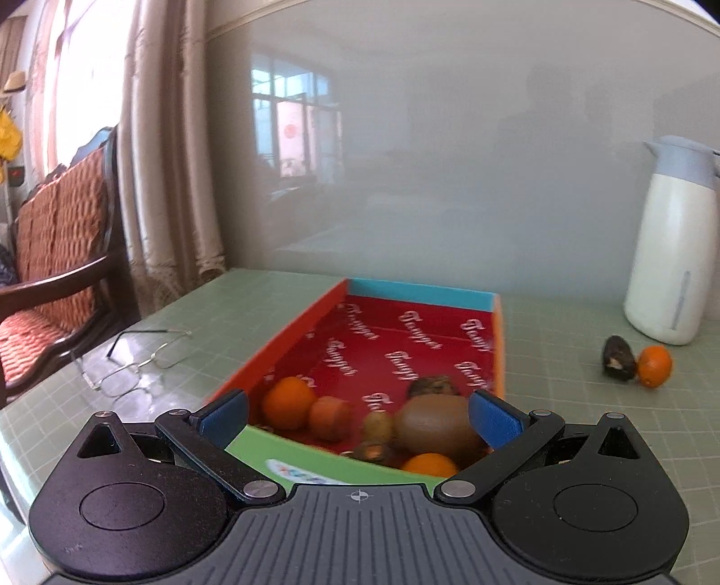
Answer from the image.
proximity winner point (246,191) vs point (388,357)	point (388,357)
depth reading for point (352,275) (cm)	62
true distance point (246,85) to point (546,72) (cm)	56
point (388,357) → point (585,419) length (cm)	21
